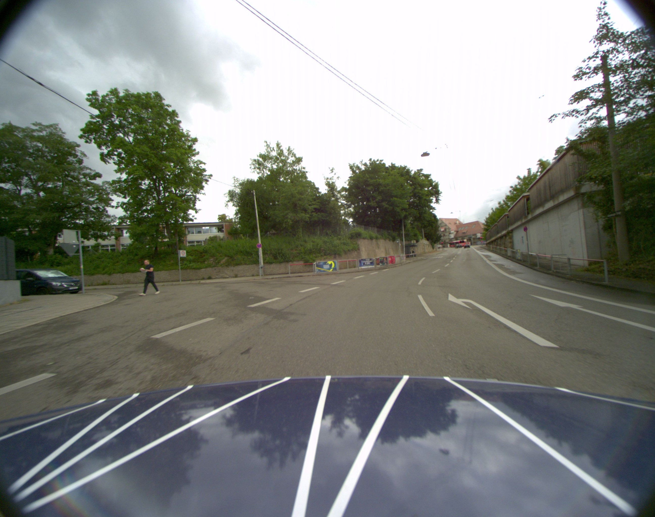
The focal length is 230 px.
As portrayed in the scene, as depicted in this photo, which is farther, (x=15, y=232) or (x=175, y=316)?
(x=15, y=232)

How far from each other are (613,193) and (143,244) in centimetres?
3353

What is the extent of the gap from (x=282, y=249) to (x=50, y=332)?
18118mm

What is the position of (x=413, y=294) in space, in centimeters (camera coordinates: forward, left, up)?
(1012, -373, -148)

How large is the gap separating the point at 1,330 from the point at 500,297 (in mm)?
16125

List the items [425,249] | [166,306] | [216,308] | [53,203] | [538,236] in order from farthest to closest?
[425,249] > [53,203] > [538,236] > [166,306] > [216,308]

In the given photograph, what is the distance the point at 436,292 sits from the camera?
1041cm

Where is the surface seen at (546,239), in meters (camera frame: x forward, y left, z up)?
(18.93, -17.94, 1.76)

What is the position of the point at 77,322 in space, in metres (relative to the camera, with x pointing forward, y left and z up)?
(7.04, 7.68, -1.88)

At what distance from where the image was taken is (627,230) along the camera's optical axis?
1130 cm

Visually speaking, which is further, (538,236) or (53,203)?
(53,203)

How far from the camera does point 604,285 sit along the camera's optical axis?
30.5 feet

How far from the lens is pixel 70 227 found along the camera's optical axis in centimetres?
2657

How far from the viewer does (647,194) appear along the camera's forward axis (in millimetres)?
9936

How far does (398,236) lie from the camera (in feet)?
152

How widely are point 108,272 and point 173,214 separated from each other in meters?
8.95

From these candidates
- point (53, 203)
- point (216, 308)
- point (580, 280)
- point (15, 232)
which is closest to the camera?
point (216, 308)

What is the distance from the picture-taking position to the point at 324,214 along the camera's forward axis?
27.7 metres

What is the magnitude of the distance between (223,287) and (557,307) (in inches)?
633

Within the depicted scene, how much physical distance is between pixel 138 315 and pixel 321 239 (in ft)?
66.7

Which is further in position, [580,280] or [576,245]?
[576,245]

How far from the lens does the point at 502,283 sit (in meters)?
12.4

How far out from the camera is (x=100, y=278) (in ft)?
76.6
